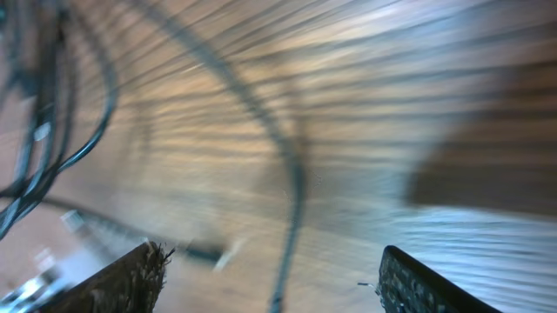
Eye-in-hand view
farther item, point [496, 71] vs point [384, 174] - point [384, 174]
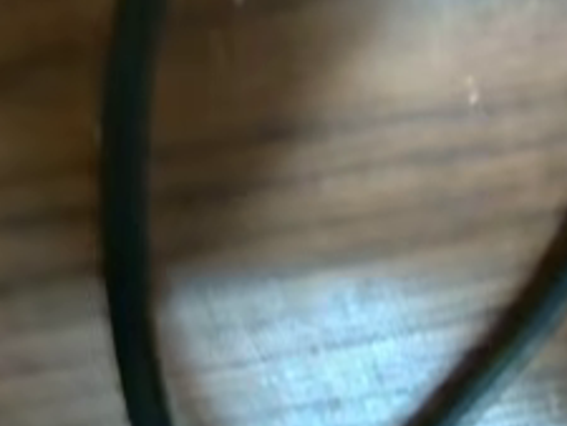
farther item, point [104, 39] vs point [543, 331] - point [543, 331]
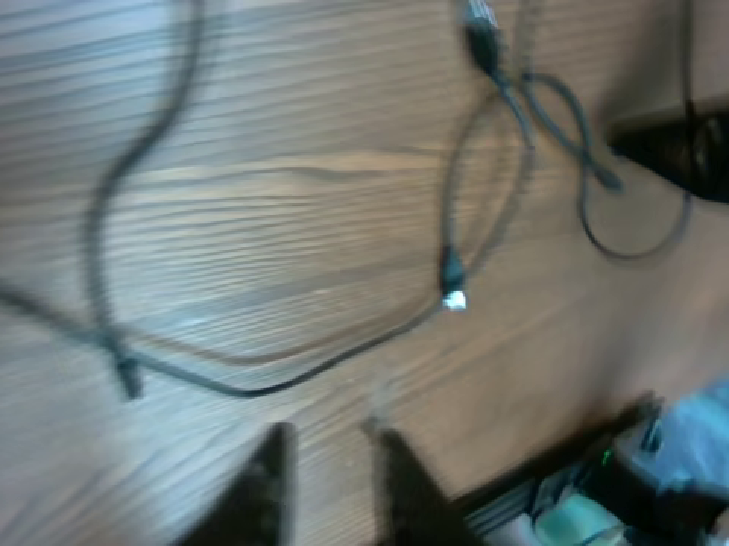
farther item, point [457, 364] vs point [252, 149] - point [457, 364]
